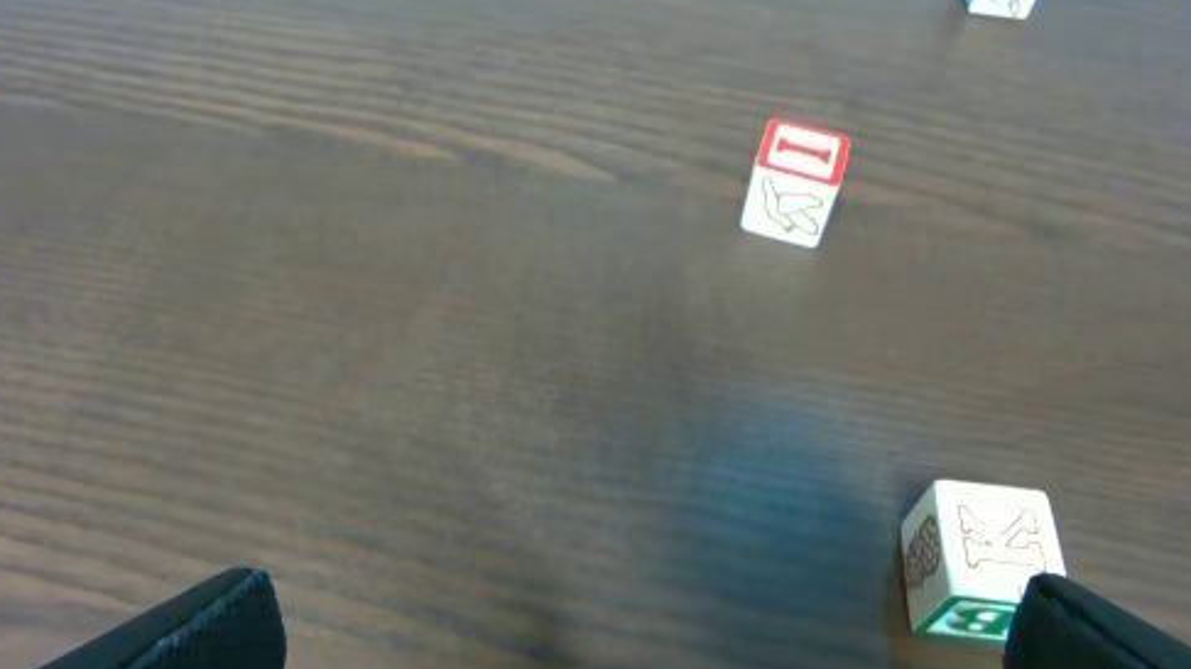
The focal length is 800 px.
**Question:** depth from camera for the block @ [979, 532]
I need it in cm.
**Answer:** Roughly 19.6 cm

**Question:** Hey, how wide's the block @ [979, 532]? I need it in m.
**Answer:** Roughly 0.038 m

